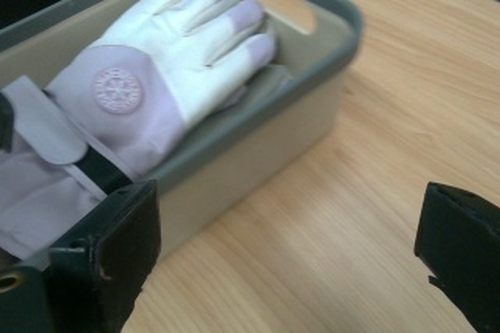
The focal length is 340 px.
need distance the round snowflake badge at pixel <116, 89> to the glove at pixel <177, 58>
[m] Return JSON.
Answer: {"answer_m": 0.046}
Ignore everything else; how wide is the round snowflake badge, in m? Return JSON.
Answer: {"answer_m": 0.028}
